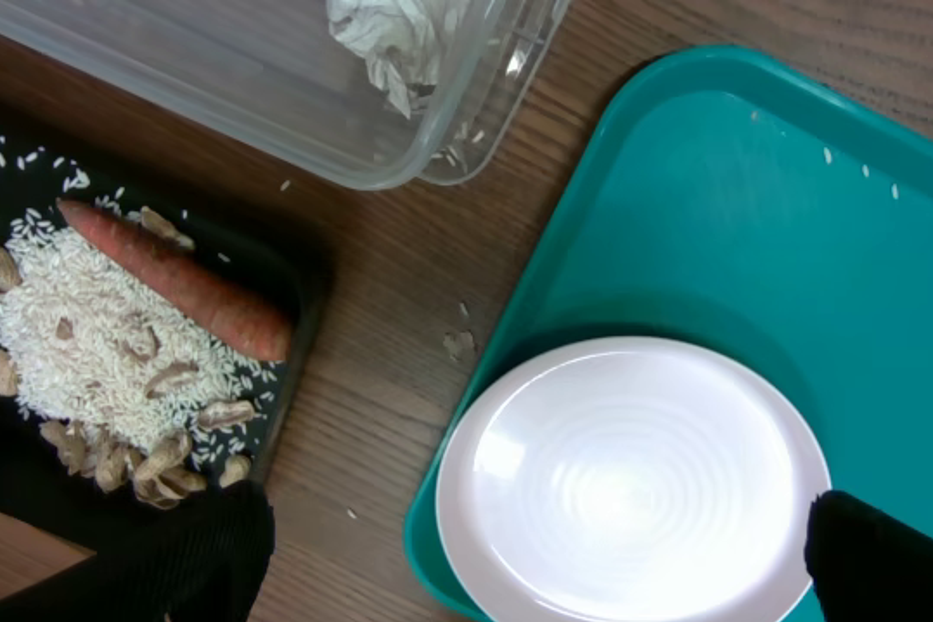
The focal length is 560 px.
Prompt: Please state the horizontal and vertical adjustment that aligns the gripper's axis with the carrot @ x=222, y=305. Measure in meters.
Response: left 0.144 meters; down 0.035 meters

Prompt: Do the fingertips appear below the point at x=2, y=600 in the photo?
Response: no

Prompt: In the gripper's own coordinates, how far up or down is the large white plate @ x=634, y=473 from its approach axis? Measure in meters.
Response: down 0.126 meters

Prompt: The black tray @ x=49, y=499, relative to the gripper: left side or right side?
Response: left

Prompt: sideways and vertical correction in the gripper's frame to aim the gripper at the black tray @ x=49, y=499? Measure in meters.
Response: left 0.271 meters; down 0.154 meters

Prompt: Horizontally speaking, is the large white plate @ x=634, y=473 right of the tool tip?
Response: yes

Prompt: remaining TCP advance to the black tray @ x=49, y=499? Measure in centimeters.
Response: 15.8 centimeters

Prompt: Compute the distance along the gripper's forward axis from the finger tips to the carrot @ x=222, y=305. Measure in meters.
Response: 0.156 meters

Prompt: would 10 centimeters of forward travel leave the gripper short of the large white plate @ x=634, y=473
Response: yes

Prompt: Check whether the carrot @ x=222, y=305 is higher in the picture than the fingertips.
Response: yes

